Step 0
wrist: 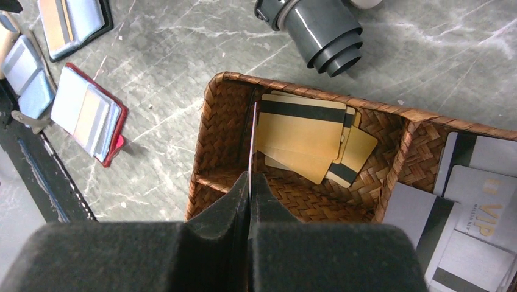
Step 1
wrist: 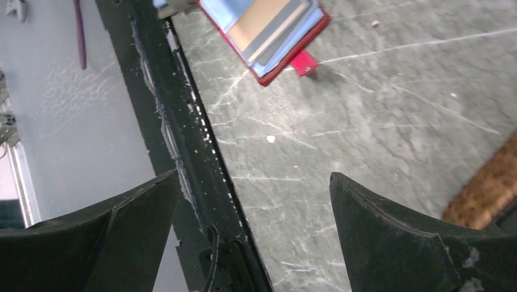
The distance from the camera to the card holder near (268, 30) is 29.9 centimeters.
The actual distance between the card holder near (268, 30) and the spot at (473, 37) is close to 19.3 centimeters.
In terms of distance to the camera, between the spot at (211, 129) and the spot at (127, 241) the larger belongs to the spot at (211, 129).
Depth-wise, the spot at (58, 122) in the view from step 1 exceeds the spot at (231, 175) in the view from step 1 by 18.7 centimeters.
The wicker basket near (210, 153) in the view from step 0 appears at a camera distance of 24.4 centimeters.
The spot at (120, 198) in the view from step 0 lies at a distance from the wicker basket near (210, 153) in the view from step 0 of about 24.1 centimeters.
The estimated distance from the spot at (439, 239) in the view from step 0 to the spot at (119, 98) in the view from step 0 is 41.9 centimeters.
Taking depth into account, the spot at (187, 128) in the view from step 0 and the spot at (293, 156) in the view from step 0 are 14.5 centimeters apart.
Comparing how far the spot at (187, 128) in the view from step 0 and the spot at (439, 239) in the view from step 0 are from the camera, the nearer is the spot at (439, 239) in the view from step 0.
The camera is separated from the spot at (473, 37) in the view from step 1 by 22.3 centimeters.
